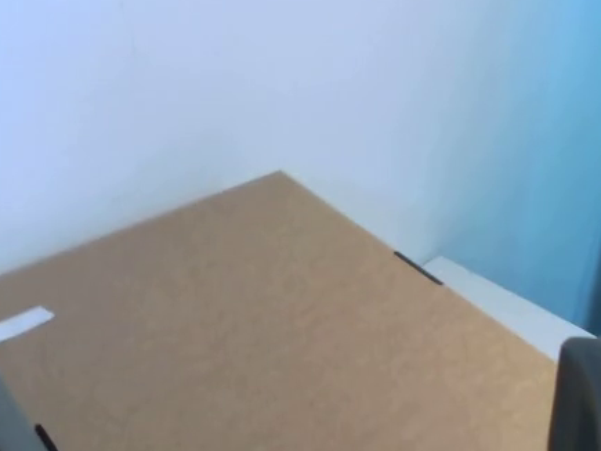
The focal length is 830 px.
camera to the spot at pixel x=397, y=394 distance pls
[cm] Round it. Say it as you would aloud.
forty-two centimetres

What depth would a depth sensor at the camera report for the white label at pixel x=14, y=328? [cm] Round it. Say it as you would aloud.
forty-five centimetres

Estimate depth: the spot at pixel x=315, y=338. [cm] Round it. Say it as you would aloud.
forty-six centimetres

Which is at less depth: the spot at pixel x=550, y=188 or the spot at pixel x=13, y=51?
the spot at pixel x=13, y=51

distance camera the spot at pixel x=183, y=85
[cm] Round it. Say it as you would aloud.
fifty-five centimetres

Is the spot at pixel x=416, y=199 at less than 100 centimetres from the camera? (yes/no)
yes

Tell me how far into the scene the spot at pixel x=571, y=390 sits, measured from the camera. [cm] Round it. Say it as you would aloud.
eleven centimetres

